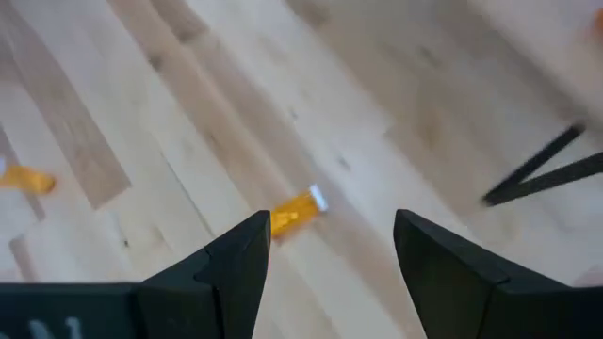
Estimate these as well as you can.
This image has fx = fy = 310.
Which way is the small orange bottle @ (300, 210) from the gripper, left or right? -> left
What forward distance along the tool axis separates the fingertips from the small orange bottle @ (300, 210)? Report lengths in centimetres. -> approx. 16.9 cm
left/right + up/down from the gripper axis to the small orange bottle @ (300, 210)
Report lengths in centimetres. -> left 1.7 cm and down 8.5 cm
